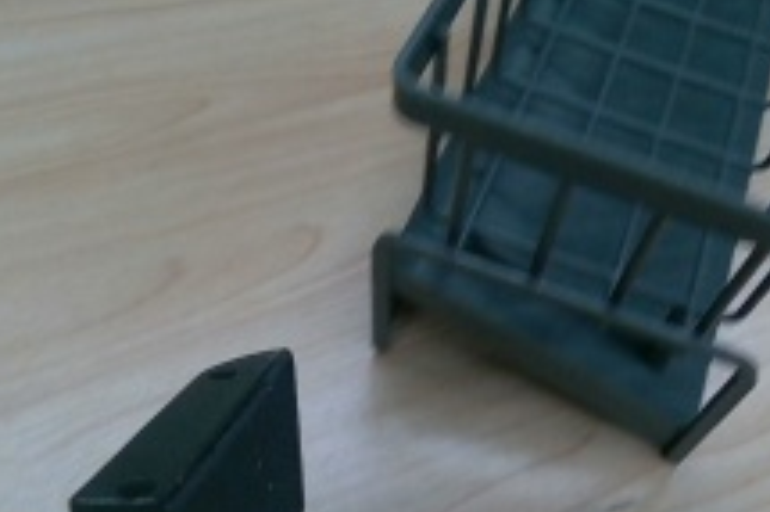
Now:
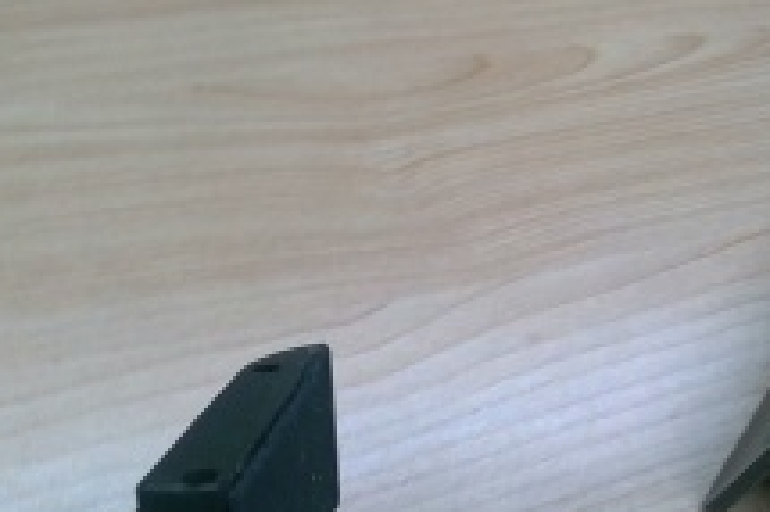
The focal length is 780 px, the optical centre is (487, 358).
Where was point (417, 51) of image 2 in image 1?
[94, 264]
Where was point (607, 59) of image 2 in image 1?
[339, 239]
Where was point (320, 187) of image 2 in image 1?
out of view
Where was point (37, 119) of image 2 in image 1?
out of view
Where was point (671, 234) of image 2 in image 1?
[385, 498]
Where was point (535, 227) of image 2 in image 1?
out of view
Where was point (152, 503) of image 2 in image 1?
on the gripper
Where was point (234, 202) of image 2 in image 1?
out of view
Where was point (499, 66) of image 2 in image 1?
[198, 271]
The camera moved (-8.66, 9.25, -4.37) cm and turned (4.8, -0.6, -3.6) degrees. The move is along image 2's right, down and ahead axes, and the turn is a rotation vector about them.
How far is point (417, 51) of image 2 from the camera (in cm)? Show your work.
Match in image 1: (94, 264)
Lens distortion: small
With the camera's turn undone = (94, 264) rotated by (-4.8, 0.6, 3.6) degrees = (112, 306)
Parallax in x = 112 − 417 = -305 px
Pixels from centre = 112 − 487 = -375 px
Depth = (focal length × move right − pixels from centre × move ahead) / parallax = (780 × (-8.66) − (-375) × (-4.37)) / (-305) = (-6754.8 − 1638.75) / (-305) = -8393.55 / (-305) = 27.5 cm
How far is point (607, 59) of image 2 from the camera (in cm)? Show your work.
Match in image 1: (339, 239)
Lens distortion: small
With the camera's turn undone = (339, 239) rotated by (-4.8, 0.6, 3.6) degrees = (354, 297)
Parallax in x = 354 − 607 = -253 px
Pixels from centre = 354 − 487 = -133 px
Depth = (focal length × move right − pixels from centre × move ahead) / parallax = (780 × (-8.66) − (-133) × (-4.37)) / (-253) = (-6754.8 − 581.21) / (-253) = -7336.01 / (-253) = 29.0 cm
